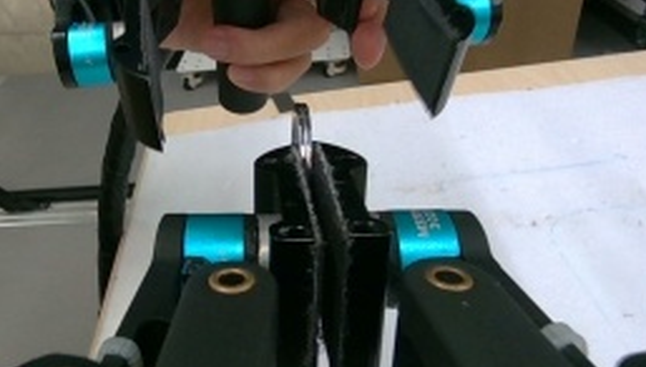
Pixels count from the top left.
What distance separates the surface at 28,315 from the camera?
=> It's roughly 135.9 centimeters from the lens.
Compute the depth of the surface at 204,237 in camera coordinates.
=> I'd say 8.4 centimeters.
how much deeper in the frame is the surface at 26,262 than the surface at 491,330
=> 147.0 centimeters behind.
